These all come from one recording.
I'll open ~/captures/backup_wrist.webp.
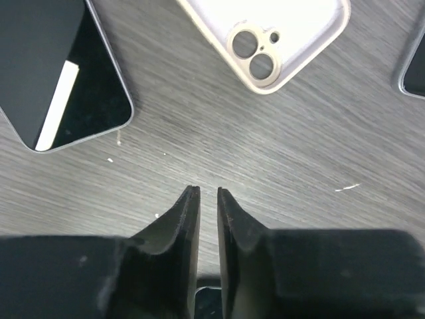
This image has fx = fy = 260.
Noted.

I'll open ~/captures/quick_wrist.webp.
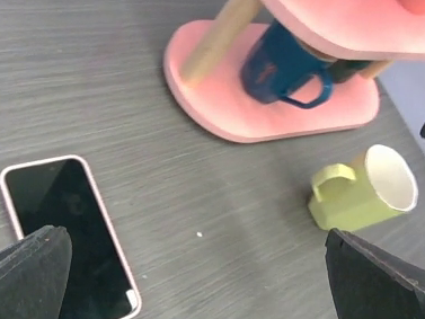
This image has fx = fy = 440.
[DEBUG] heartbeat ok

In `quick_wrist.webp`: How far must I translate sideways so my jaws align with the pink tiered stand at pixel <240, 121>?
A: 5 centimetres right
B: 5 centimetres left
A
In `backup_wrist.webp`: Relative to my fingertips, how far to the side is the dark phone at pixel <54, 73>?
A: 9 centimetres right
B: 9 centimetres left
B
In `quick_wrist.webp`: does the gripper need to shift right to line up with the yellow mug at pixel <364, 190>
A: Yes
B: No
A
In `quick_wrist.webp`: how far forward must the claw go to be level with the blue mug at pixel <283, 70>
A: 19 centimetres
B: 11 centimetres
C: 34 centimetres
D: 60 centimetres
C
